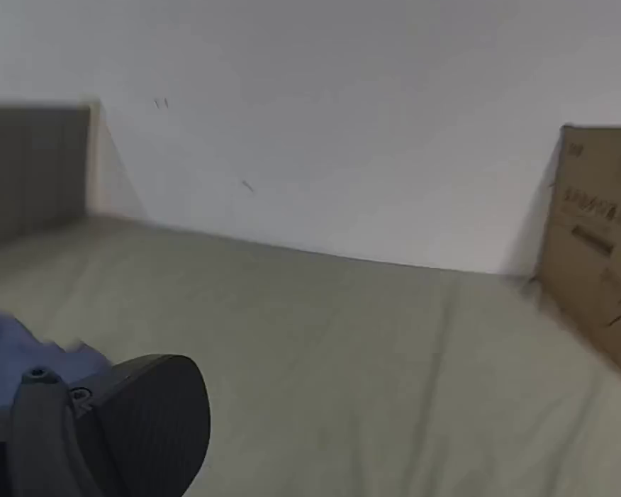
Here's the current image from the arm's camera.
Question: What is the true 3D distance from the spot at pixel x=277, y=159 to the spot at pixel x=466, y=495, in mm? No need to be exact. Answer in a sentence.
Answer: The direct distance between the spot at pixel x=277, y=159 and the spot at pixel x=466, y=495 works out to 993 mm.

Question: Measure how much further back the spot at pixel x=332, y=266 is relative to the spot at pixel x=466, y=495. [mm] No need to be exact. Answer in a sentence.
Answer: Depth-wise, the spot at pixel x=332, y=266 exceeds the spot at pixel x=466, y=495 by 731 mm.

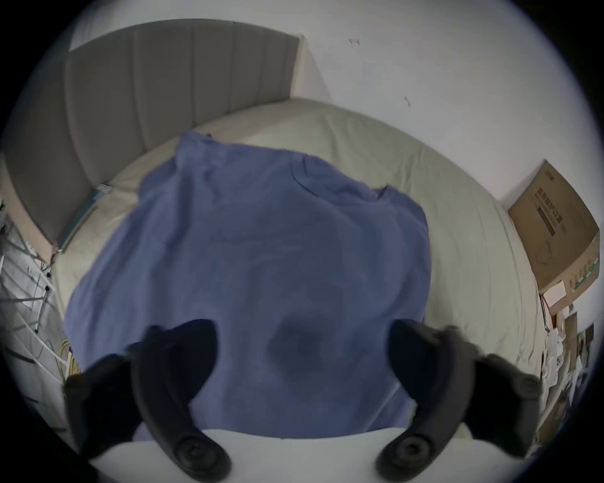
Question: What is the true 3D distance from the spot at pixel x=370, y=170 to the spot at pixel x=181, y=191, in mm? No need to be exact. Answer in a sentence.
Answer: The direct distance between the spot at pixel x=370, y=170 and the spot at pixel x=181, y=191 works out to 335 mm.

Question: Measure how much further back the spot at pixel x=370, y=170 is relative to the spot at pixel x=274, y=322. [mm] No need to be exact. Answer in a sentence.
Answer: Depth-wise, the spot at pixel x=370, y=170 exceeds the spot at pixel x=274, y=322 by 177 mm.

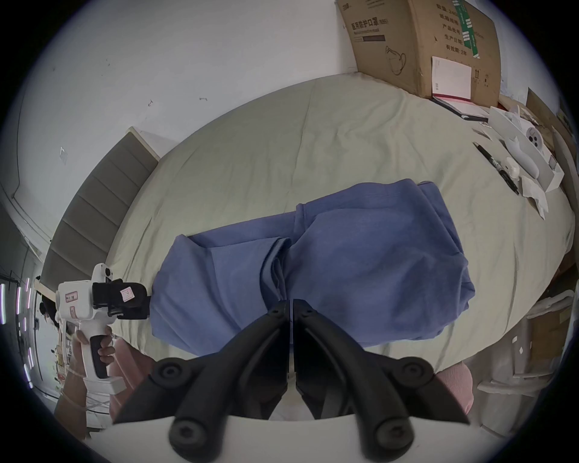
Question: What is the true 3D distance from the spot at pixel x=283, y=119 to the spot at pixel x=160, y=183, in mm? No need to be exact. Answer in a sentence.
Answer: The direct distance between the spot at pixel x=283, y=119 and the spot at pixel x=160, y=183 works out to 576 mm.

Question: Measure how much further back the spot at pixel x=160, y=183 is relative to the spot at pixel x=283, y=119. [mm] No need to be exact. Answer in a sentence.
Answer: Depth-wise, the spot at pixel x=160, y=183 exceeds the spot at pixel x=283, y=119 by 153 mm.

